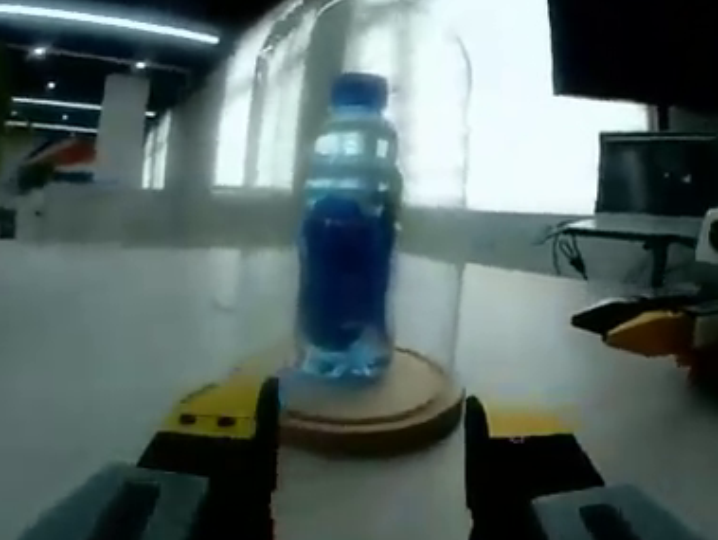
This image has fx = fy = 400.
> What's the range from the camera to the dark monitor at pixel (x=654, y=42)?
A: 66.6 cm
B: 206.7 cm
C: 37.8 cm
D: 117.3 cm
A: 66.6 cm
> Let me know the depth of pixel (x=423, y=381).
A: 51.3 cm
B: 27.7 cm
B: 27.7 cm
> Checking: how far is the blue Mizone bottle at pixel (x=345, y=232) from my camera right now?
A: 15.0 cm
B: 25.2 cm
B: 25.2 cm
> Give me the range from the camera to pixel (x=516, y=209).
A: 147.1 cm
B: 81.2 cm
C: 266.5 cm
A: 147.1 cm
